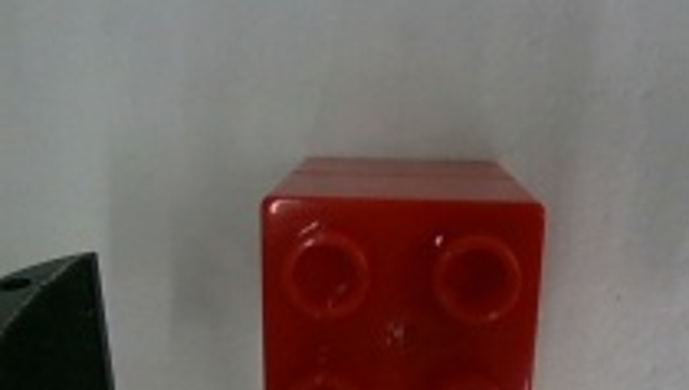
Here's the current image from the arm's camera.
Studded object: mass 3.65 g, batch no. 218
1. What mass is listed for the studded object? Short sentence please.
Its listed mass is 3.65 g.
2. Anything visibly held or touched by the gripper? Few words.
nothing that I can see
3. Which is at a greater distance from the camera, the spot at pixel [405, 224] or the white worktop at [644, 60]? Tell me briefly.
The white worktop at [644, 60] is further away.
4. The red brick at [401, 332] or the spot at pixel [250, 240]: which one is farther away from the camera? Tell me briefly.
I'd go with the spot at pixel [250, 240].
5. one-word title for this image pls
Brick
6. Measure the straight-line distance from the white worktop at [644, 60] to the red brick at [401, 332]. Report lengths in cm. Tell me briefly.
6.6 cm
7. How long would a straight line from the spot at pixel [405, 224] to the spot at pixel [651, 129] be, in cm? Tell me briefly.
Looks like 5.9 cm.
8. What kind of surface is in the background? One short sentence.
It's a plain, pale grey-white surface.
